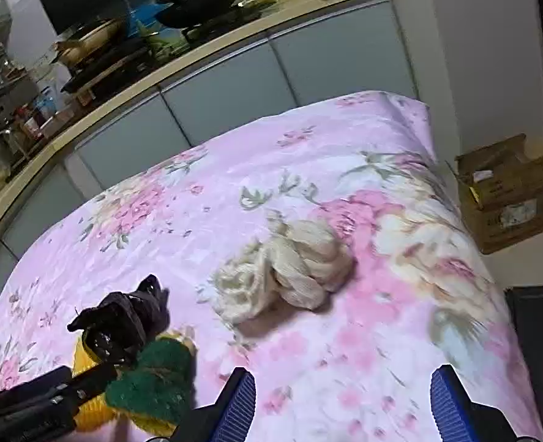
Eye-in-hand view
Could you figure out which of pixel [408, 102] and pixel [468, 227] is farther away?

Pixel [468, 227]

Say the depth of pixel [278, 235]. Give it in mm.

About 209mm

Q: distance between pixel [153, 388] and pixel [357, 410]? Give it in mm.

About 115mm

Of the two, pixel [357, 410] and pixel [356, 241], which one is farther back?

Pixel [356, 241]

